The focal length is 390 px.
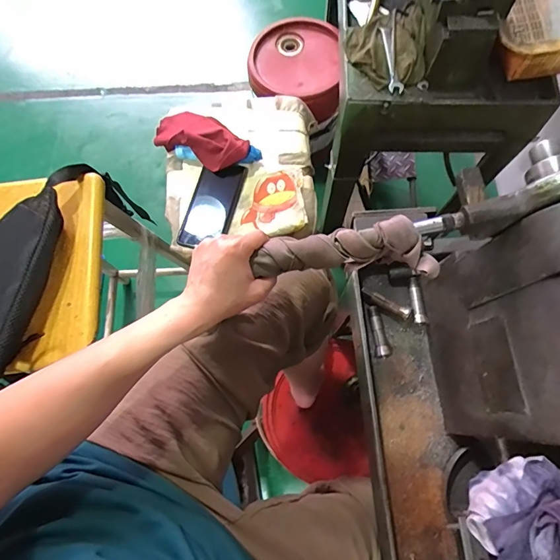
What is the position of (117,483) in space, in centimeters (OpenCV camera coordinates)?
(-15.6, 19.5, 37.8)

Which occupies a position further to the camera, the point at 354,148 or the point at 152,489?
the point at 354,148

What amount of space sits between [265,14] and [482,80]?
1378mm

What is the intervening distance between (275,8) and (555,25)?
134.1 centimetres

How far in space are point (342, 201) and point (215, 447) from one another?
2.348 ft

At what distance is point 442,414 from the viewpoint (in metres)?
0.554

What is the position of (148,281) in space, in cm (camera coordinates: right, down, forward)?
(-28.4, 0.4, 84.8)

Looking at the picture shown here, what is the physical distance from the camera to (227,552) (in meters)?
0.355

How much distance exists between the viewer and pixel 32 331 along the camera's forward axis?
540 millimetres

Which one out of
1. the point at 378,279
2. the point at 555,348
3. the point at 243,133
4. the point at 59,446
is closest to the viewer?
the point at 59,446

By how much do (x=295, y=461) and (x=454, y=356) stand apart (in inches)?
17.58

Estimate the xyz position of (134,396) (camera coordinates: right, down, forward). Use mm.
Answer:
(-158, 127, 428)

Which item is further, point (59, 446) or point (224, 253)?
point (224, 253)

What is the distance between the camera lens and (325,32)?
47.62 inches

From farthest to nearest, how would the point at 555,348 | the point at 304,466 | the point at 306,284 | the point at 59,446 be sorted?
the point at 304,466 > the point at 306,284 > the point at 555,348 > the point at 59,446

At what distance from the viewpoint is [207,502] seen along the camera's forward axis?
41.2cm

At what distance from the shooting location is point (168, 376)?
1.432ft

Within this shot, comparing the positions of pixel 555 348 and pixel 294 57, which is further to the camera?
pixel 294 57

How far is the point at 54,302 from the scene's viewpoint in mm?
565

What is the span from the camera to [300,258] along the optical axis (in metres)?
0.395

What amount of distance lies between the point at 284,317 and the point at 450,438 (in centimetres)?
29.8

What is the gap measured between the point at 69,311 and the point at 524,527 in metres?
0.589

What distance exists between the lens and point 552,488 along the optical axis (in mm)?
328
